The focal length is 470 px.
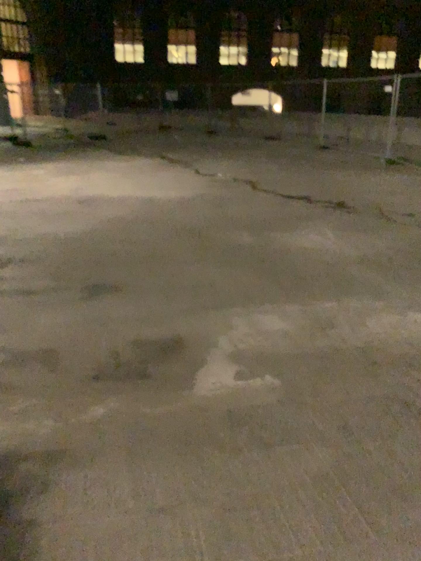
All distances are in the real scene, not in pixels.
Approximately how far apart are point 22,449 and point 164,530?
28.3 inches

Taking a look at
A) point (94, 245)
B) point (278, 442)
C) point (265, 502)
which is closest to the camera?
point (265, 502)

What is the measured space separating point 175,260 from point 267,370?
198 cm

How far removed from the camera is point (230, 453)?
75.4 inches

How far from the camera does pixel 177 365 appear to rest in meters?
2.58

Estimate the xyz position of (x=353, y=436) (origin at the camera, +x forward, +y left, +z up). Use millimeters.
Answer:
(2014, -615, -695)

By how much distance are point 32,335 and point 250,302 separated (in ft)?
4.88

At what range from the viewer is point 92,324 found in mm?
3023

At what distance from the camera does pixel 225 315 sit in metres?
3.19

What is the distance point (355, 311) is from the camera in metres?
3.28

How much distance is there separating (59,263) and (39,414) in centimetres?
228

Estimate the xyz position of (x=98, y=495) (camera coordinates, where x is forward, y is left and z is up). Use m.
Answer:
(1.70, 0.40, -0.80)

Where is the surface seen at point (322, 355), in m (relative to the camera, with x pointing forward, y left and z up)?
(2.69, -0.65, -0.46)

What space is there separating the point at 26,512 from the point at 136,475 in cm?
39

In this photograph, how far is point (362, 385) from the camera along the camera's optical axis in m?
2.39

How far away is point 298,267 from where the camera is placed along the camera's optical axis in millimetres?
4168

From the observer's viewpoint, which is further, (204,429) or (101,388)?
(101,388)

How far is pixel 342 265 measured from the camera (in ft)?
13.9

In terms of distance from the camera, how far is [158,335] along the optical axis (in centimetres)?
291

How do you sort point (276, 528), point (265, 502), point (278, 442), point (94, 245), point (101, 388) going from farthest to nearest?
point (94, 245) → point (101, 388) → point (278, 442) → point (265, 502) → point (276, 528)

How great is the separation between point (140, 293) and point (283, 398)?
1.59m

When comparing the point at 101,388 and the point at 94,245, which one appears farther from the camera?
the point at 94,245
